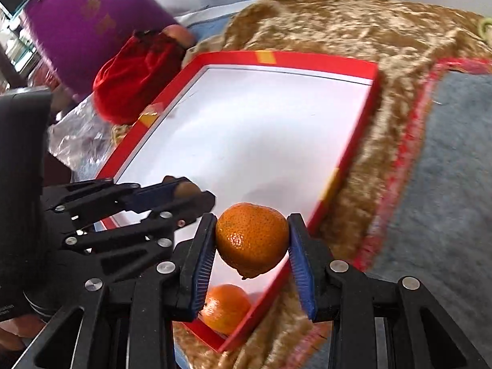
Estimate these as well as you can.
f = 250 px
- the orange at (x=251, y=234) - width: 3.4 centimeters.
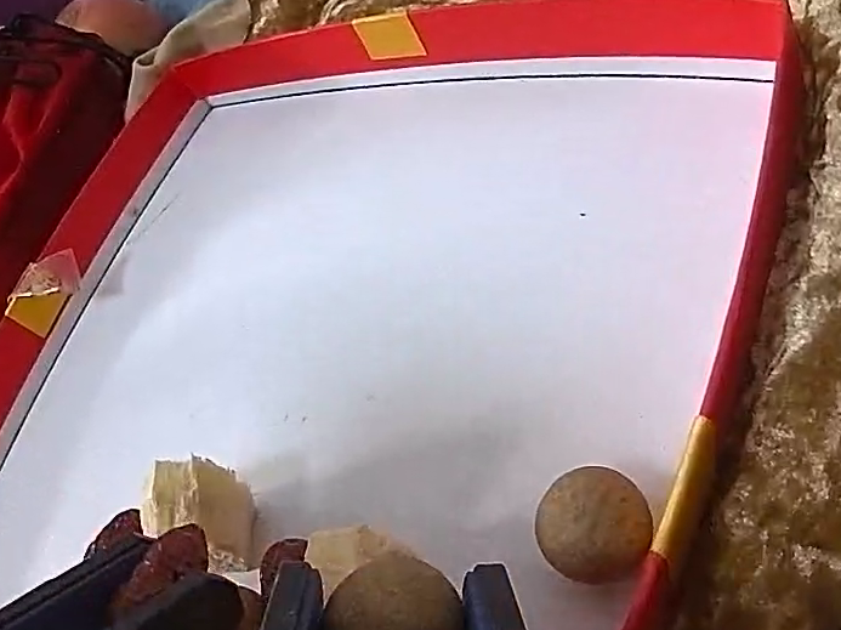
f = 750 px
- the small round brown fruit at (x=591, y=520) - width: 2.2 centimeters.
